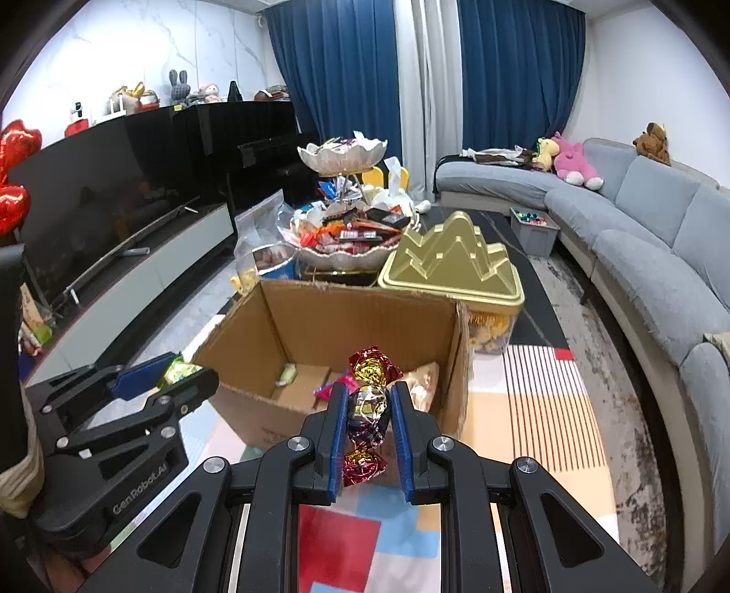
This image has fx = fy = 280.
Compute the depth of pixel (266, 94) in camera coordinates.
1: 71.7 inches 2: 42.2 inches 3: 24.8 inches 4: 14.6 inches
Answer: 1: 71.7 inches
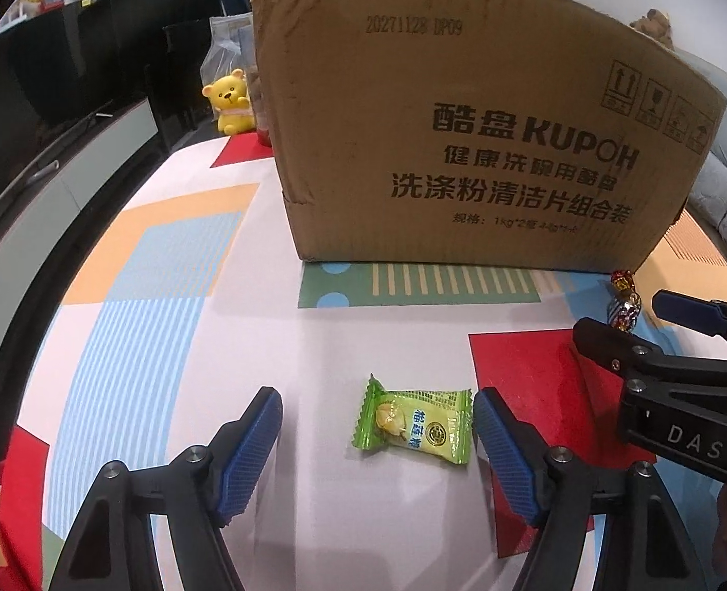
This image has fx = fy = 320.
Compute the depth of pixel (293, 574) in camera coordinates.
1: 5.1 inches 2: 3.3 inches 3: 2.1 inches
Answer: 2: 3.3 inches
